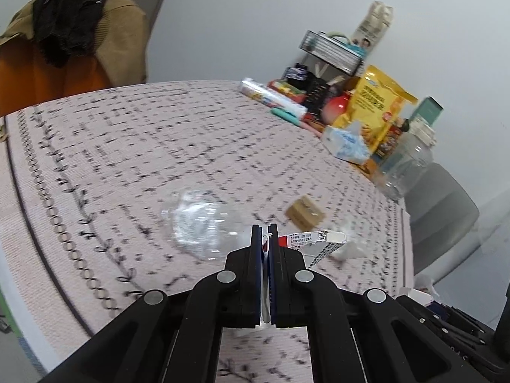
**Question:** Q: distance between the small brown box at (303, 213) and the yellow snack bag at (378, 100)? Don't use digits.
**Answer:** fifty-nine centimetres

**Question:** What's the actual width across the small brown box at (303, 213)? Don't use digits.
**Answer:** five centimetres

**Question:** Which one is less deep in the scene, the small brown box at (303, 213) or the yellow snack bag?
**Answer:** the small brown box

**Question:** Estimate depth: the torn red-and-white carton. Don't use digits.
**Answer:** fourteen centimetres

